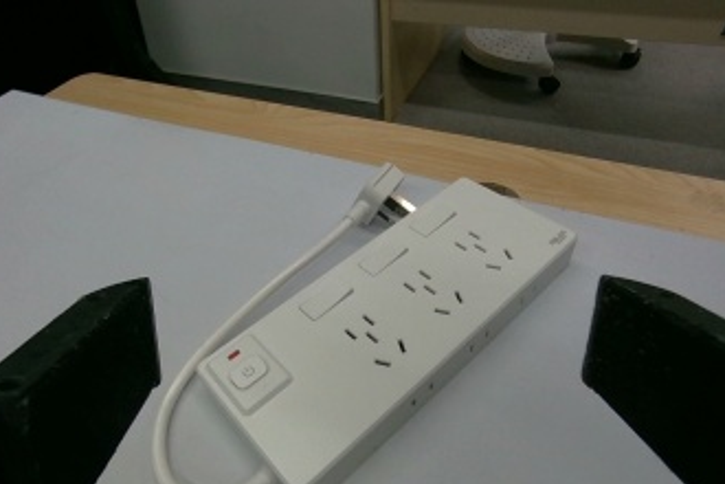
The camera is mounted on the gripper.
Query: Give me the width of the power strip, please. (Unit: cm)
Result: 8.7 centimeters
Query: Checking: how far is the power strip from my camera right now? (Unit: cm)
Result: 24.8 centimeters
